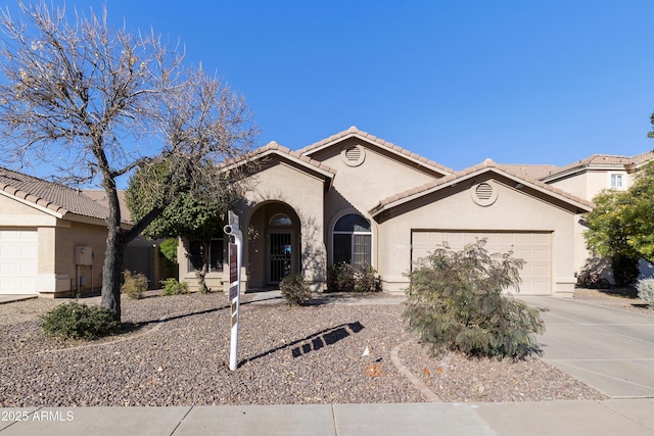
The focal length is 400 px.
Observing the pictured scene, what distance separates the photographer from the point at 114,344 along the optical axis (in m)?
7.18

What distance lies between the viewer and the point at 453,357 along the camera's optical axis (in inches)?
245

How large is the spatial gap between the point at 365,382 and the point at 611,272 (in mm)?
18038

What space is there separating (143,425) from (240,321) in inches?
192

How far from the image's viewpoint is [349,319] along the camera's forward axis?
373 inches

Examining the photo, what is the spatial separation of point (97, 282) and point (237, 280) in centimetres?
1250

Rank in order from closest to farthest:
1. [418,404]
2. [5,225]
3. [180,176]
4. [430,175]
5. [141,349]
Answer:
[418,404]
[141,349]
[180,176]
[5,225]
[430,175]

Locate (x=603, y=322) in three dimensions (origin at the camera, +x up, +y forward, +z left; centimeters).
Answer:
(-259, 991, -688)

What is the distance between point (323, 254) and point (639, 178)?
37.0 ft

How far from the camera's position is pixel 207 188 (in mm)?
10008

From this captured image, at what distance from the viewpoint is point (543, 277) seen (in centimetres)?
1444

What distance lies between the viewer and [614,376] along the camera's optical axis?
5.90 m

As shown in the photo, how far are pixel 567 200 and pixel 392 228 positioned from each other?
625 centimetres

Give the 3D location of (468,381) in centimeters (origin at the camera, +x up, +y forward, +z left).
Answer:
(-225, 549, -195)

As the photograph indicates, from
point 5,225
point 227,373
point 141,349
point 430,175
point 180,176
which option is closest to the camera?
point 227,373

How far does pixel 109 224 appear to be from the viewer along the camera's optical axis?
8609mm

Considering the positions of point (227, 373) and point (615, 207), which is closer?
point (227, 373)

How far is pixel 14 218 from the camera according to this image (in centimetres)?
1314

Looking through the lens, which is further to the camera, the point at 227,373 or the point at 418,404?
the point at 227,373

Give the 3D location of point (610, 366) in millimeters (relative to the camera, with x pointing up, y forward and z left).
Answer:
(-2380, 6398, -4556)

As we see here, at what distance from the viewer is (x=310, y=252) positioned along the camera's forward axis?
13.9m

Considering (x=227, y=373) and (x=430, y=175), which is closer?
(x=227, y=373)

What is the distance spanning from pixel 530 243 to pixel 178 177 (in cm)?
1227
